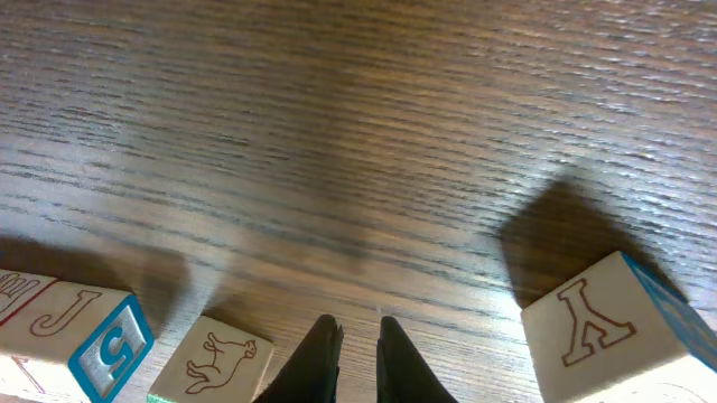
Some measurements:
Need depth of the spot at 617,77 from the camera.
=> 7.0 centimetres
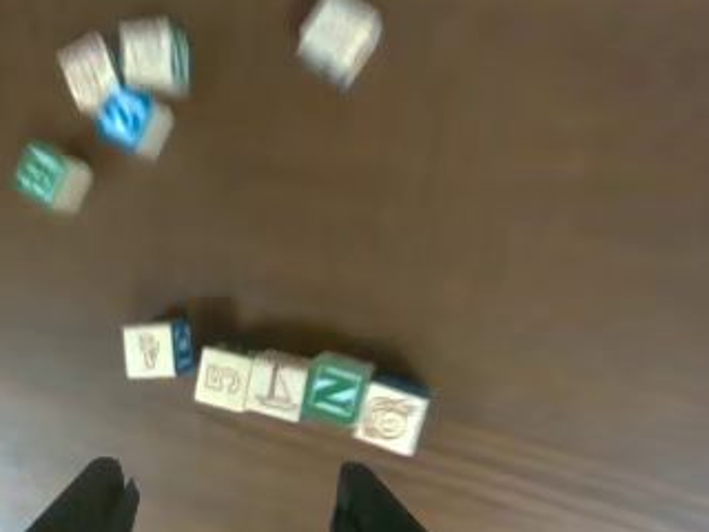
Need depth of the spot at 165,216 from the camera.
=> 44.0 centimetres
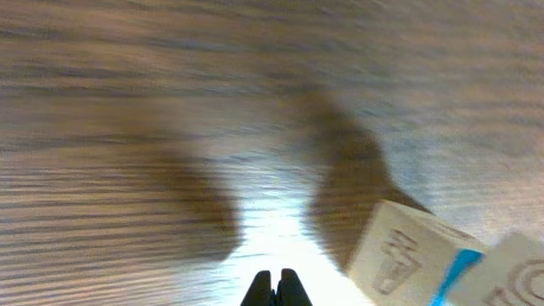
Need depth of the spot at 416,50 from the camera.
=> 11.0 centimetres
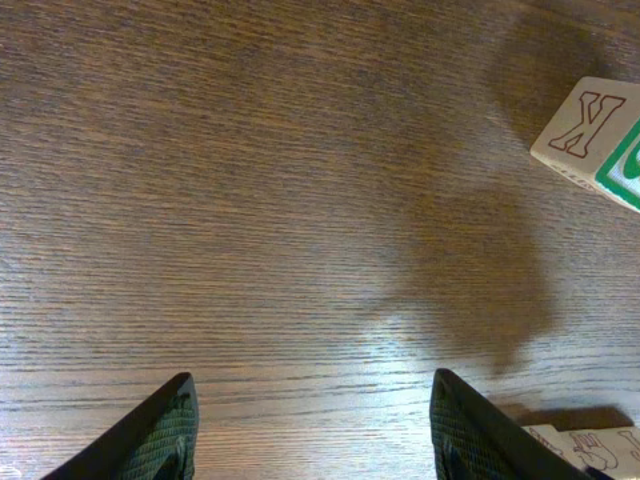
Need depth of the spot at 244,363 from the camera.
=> 17.1 centimetres
